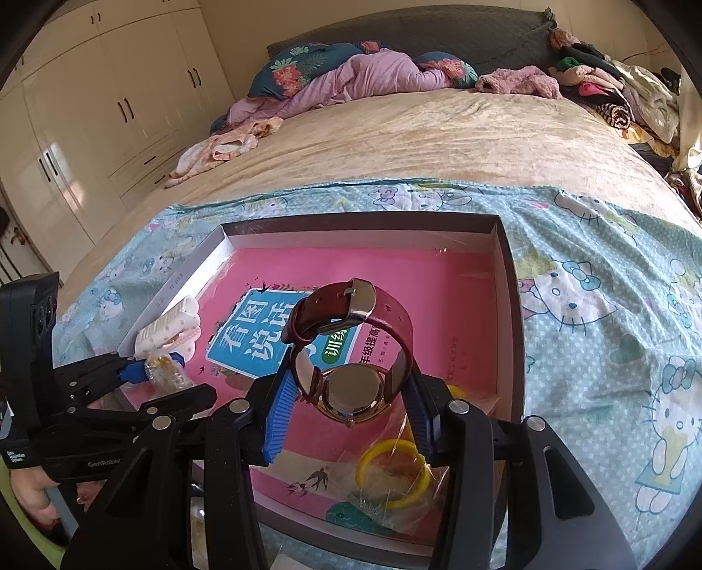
Is the separation between the red-strapped watch located at (353, 390) and the camera under 21 centimetres?
=> yes
Is the pink-lined tray located at (507, 307) nearer than 30 centimetres to the camera or not?
=> yes
camera to the bed located at (439, 132) distance pls
In centimetres, please. Number only.
=> 47.4
How much is the distance from the pink-lined tray located at (507, 307) to the red-strapped watch located at (353, 390)? In centimetres, please. Number only.
=> 10.5
From where the camera stands, is the point at (242, 180) or the point at (503, 407) closer?
=> point at (503, 407)
Find the depth of the point at (488, 279). In centimetres, please. Number only.
=> 18.9
